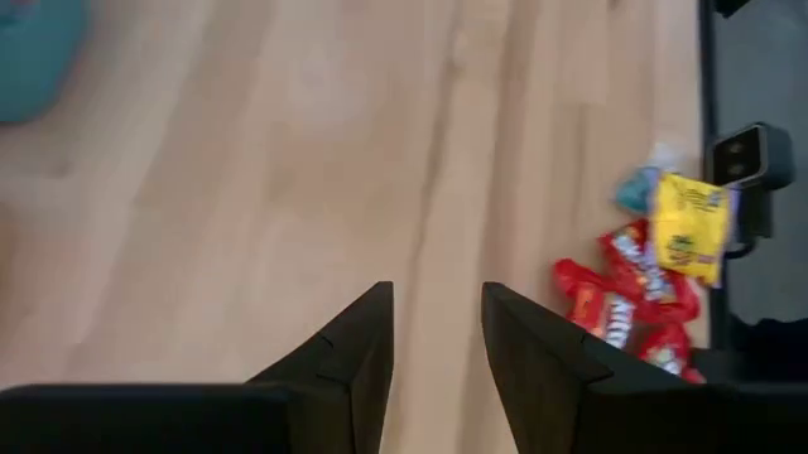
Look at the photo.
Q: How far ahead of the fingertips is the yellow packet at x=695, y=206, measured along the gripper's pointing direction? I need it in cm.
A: 20 centimeters
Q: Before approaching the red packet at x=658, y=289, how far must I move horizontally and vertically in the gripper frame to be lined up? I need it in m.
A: right: 0.17 meters, down: 0.08 meters
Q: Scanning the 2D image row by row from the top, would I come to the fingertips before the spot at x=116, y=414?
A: yep
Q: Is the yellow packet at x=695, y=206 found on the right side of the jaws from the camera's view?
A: yep
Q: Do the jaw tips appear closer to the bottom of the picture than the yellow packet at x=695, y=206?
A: yep
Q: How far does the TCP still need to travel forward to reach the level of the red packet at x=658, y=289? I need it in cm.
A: 17 centimeters
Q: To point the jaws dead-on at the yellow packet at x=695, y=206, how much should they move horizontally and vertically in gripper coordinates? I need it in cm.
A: right: 21 centimeters, down: 3 centimeters
